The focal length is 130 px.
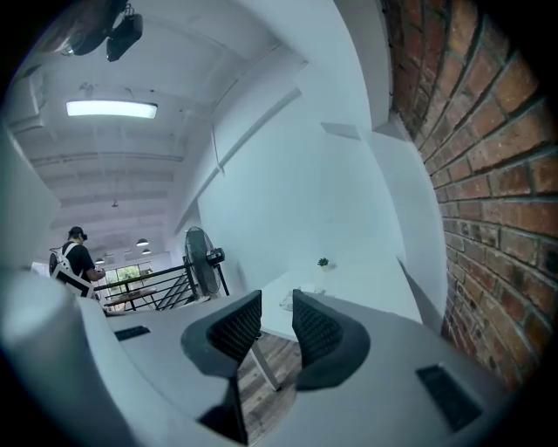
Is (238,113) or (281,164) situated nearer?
(281,164)

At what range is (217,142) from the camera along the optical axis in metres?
1.467

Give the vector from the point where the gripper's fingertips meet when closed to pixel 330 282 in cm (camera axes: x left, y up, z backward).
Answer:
(-26.9, -23.3, -51.2)

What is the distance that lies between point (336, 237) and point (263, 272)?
0.787 m

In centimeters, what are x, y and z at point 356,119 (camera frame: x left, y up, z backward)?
(-39.4, 54.3, -50.4)

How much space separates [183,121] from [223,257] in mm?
2357

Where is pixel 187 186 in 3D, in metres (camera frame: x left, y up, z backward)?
(1.855, 0.808, -2.307)

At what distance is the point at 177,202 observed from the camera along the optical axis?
2910mm

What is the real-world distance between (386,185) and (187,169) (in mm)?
3052

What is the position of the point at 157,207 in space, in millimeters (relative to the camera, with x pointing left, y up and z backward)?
(4293, 670, -3686)

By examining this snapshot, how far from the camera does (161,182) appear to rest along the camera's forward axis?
2.801 metres

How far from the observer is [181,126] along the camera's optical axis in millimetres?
1683

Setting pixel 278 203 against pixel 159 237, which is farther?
pixel 159 237

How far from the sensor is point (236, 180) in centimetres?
136.1

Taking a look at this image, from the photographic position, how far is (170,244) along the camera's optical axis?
4387 millimetres

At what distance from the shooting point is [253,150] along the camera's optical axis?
116.9cm

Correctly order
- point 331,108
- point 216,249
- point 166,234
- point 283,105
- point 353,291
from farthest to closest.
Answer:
point 166,234 > point 216,249 > point 283,105 > point 331,108 > point 353,291

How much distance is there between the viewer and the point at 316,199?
33.44 inches

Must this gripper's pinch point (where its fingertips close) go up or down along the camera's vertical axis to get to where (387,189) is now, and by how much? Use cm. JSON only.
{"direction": "up", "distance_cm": 22.0}

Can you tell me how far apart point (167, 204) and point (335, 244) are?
17.396ft

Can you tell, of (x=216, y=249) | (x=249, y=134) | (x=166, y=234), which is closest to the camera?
(x=249, y=134)

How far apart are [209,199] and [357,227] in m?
1.907

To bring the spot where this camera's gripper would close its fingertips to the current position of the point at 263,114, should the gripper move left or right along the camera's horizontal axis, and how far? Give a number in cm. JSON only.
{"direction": "left", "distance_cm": 12.5}

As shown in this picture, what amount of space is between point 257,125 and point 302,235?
1095mm

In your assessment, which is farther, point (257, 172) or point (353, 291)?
point (257, 172)

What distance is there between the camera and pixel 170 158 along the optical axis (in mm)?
2147

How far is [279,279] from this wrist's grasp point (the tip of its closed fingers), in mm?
865
